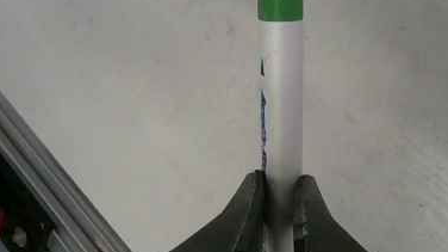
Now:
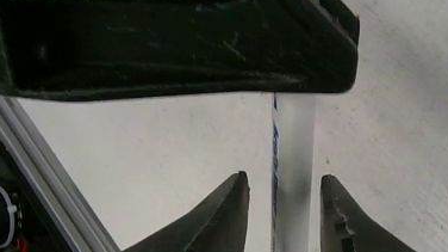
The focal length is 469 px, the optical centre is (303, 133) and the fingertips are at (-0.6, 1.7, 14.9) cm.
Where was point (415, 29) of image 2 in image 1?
out of view
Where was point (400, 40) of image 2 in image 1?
out of view
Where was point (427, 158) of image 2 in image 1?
[401, 80]
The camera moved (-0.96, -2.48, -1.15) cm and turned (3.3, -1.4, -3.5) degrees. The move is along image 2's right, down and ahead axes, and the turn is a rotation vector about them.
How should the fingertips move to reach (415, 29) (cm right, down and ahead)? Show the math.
Same point in image 1: out of view, so can't triangulate
Estimated depth ≈ 26.8 cm
Right of the camera = (x - centre x) × depth / focal length = (415 - 303) × 26.8 / 469 = 6.4 cm
Down from the camera = (y - centre y) × depth / focal length = (29 - 133) × 26.8 / 469 = -5.9 cm
Offset = (right, down, depth) - fingertips = (6.4, -5.9, 26.8) - (-0.6, 1.7, 14.9) = (7.0, -7.6, 11.9) cm
Is that point where the fingertips would close? no
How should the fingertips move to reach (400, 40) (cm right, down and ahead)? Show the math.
Same point in image 1: out of view, so can't triangulate
Estimated depth ≈ 27.3 cm
Right of the camera = (x - centre x) × depth / focal length = (400 - 303) × 27.3 / 469 = 5.6 cm
Down from the camera = (y - centre y) × depth / focal length = (40 - 133) × 27.3 / 469 = -5.4 cm
Offset = (right, down, depth) - fingertips = (5.6, -5.4, 27.3) - (-0.6, 1.7, 14.9) = (6.2, -7.1, 12.4) cm
Is that point where the fingertips would close? no
